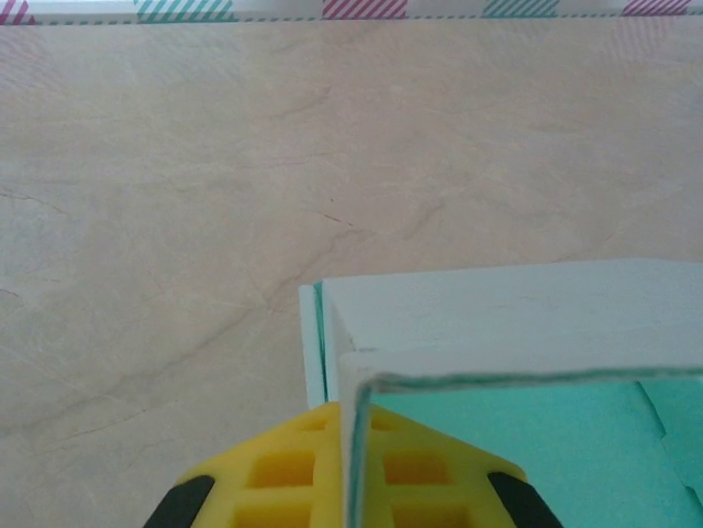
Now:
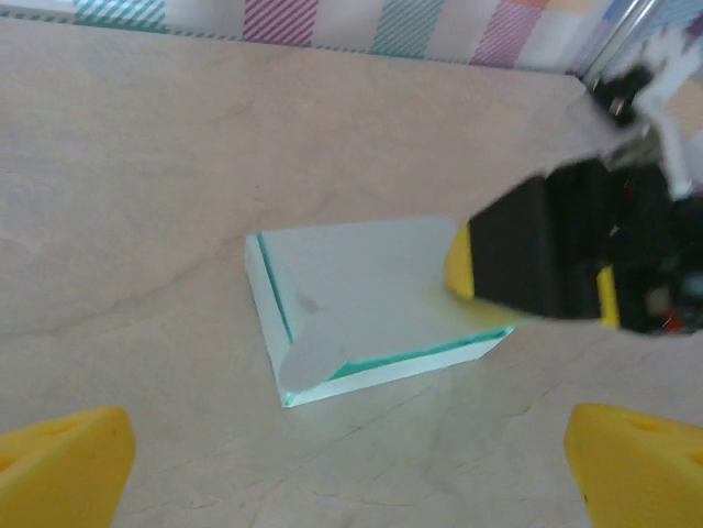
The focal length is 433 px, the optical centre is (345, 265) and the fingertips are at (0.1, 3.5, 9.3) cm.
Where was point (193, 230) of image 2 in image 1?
[239, 266]
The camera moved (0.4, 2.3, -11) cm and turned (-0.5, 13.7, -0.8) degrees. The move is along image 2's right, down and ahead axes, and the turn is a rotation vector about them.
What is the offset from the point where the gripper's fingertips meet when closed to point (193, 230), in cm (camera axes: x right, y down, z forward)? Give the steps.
Match in image 1: (239, 266)
Lens distortion: small
Without the rotation = (239, 266) rotated by (0.5, -13.7, 0.8) degrees = (120, 260)
Parallax in x = 120 − 193 = -73 px
Pixels from centre = 120 − 345 = -225 px
Depth = (focal length × move right − pixels from centre × move ahead) ÷ parallax = (433 × 0.4 − (-225) × (-11)) ÷ (-73) = (173.2 − 2475) ÷ (-73) = -2301.8 ÷ (-73) = 31.5 cm
Right of the camera = (x − centre x) × depth ÷ focal length = (193 − 345) × 31.5 ÷ 433 = -11.1 cm
Down from the camera = (y − centre y) × depth ÷ focal length = (230 − 265) × 31.5 ÷ 433 = -2.5 cm
From the fingertips = (right, down, depth) − fingertips = (-11.1, -2.5, 31.5) − (0.1, 3.5, 9.3) = (-11.2, -6.0, 22.2) cm
If I closed now, would that point be between the fingertips? no
